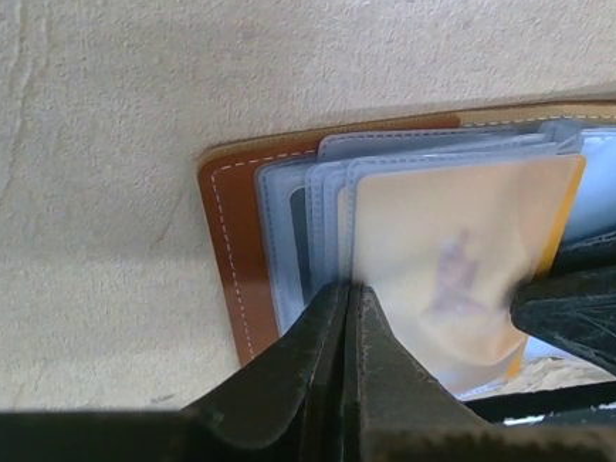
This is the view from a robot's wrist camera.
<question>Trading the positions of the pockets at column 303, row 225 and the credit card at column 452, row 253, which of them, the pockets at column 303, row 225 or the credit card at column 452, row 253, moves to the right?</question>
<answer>The pockets</answer>
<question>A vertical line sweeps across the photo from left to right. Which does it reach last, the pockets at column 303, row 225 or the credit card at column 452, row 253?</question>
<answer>The credit card</answer>
